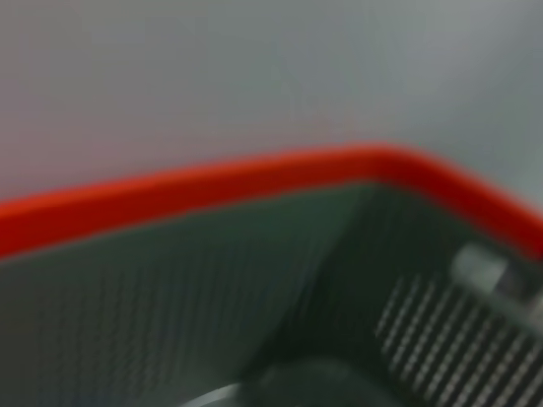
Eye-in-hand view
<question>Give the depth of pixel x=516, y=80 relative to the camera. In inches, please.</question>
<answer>Roughly 18.3 in from the viewpoint.</answer>
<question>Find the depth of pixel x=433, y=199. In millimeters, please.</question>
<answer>Maybe 371 mm.</answer>
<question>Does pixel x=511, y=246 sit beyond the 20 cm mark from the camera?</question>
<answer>Yes</answer>
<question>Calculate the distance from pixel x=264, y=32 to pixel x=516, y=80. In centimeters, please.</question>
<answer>Straight line: 25.7 cm.</answer>
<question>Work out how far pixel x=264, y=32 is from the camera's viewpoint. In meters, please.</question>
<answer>Somewhere near 0.295 m.</answer>
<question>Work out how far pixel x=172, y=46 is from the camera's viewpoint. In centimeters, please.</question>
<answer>Around 27.2 cm.</answer>
